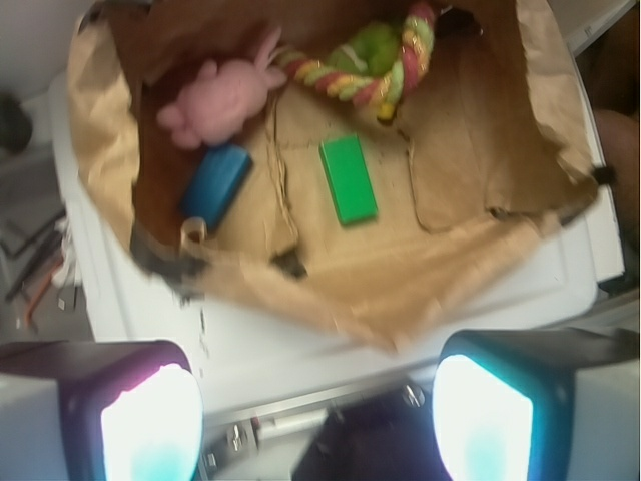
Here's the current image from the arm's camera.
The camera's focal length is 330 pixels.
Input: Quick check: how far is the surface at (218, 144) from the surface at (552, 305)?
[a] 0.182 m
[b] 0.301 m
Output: [b]
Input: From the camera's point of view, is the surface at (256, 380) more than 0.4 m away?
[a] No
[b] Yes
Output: [a]
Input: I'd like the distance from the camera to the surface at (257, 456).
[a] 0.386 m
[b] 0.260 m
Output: [b]
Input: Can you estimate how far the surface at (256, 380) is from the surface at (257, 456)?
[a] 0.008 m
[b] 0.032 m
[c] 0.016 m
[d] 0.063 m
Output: [d]
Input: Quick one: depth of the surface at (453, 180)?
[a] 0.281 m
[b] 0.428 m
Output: [a]
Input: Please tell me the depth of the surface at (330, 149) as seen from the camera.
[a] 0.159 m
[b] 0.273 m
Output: [b]
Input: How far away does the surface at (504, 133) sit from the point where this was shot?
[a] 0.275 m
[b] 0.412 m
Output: [a]
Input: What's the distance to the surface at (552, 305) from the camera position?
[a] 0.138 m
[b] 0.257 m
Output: [b]
